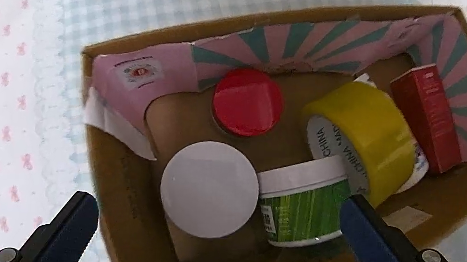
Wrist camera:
**Question:** Is a left pan the correct fix for the yellow tape roll being off-centre?
**Answer:** No

**Question:** Dragging the yellow tape roll to the right in the image: away from the centre or toward the centre?
**Answer:** Away from the centre

**Question:** Suppose you tipped the photo onto its side so its top edge faced right. Which of the yellow tape roll or the white-lidded jar at 209,189 would sit nearer the right edge?
**Answer:** The yellow tape roll

